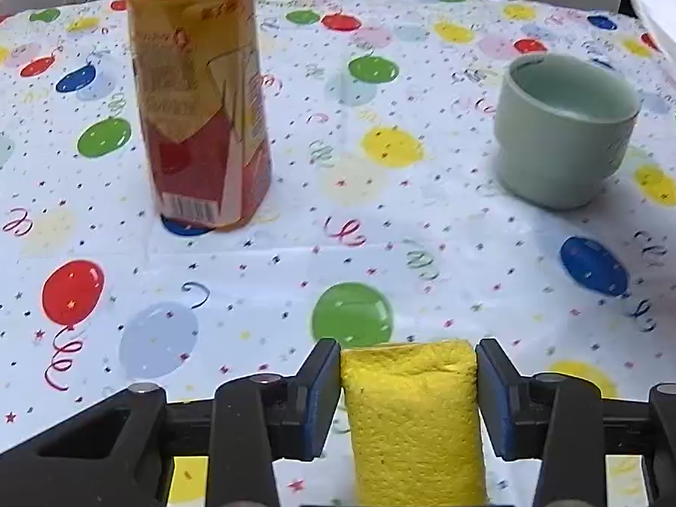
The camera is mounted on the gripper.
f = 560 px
After rotating the image 180 degrees, would the green cup be shown higher than the yellow sponge?
Answer:
no
With x increasing rightward in the image, would sorting the list [the green cup, the yellow sponge] by descending x leave it unchanged?
Answer:
yes
Calling sorted(objects, key=lambda o: o.y) on pixel coordinates with y pointing down, which is last, the yellow sponge or the green cup?
Answer:
the yellow sponge
Copying the photo's arrangement of the yellow sponge and the green cup onto a shelf, which side would the yellow sponge occupy, right or left?
Answer:
left
